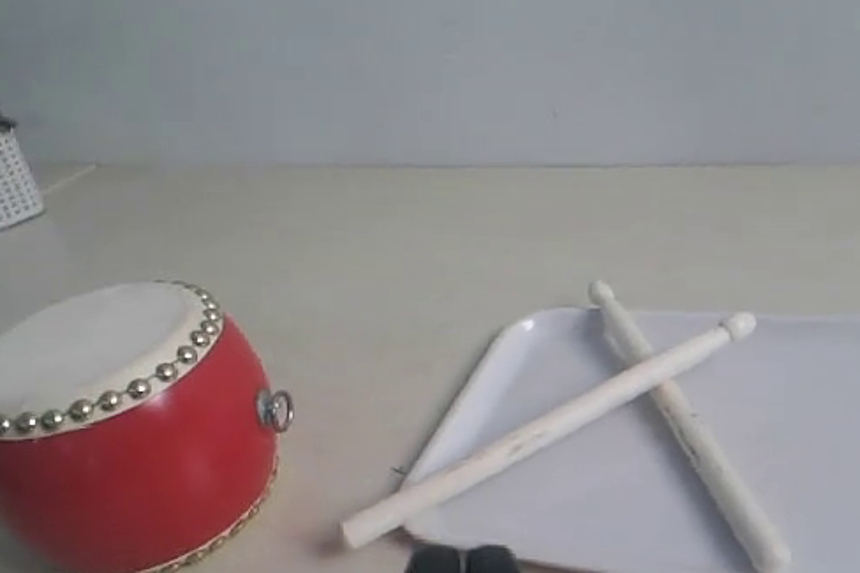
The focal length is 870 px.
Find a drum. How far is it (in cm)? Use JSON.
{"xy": [120, 420], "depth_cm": 36.4}
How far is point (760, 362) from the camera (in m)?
0.45
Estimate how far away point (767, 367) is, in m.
0.45
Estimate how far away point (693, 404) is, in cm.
43.7
